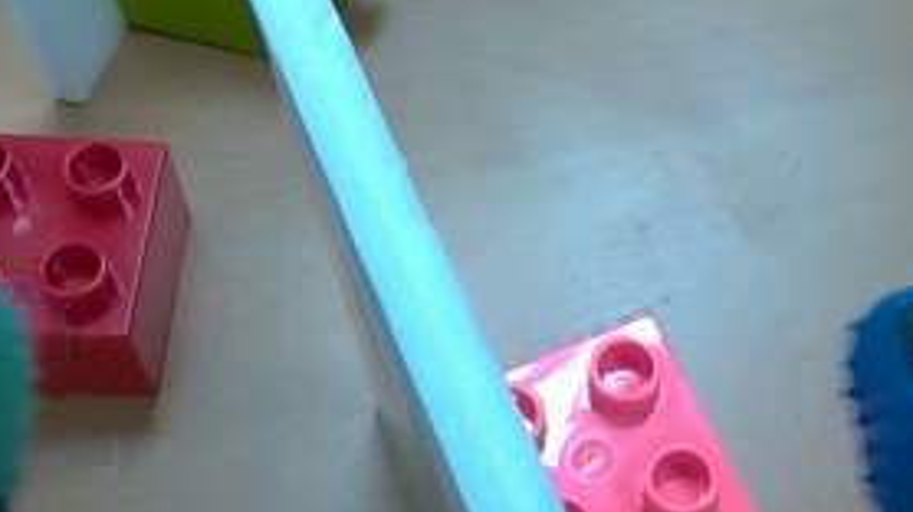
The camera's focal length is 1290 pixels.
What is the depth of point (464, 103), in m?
0.215
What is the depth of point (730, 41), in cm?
22.2
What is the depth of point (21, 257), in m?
0.176
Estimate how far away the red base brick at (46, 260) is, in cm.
18.4
